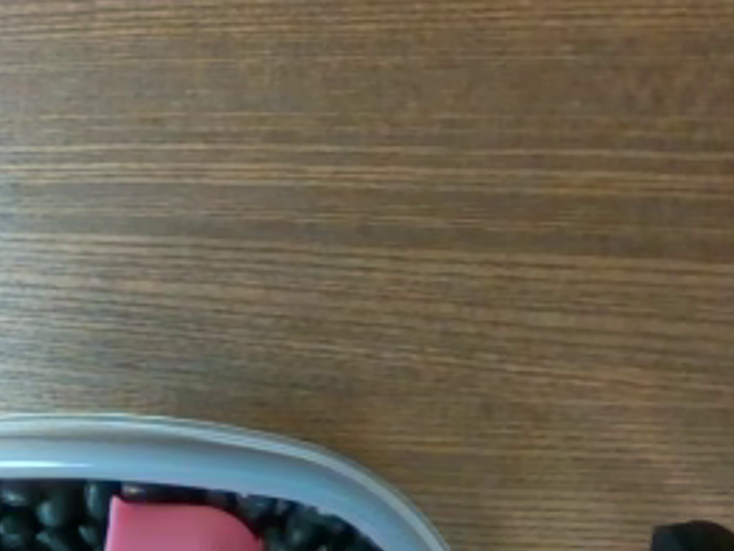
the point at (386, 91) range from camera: 257 mm
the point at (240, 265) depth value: 257 mm
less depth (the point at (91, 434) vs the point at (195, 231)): The point at (91, 434)
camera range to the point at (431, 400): 252 mm
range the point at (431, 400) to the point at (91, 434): 98 mm
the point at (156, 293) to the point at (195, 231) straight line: 21 mm
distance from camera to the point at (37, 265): 261 mm
